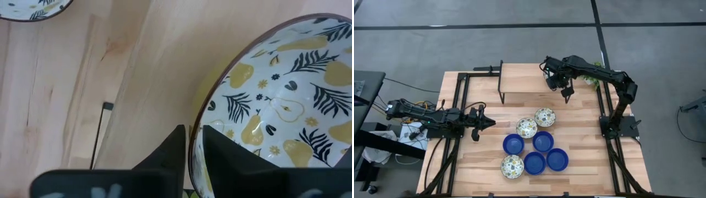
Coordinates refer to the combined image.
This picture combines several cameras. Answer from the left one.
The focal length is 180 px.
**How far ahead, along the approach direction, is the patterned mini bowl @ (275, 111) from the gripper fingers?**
1.1 inches

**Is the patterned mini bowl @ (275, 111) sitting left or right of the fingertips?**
right

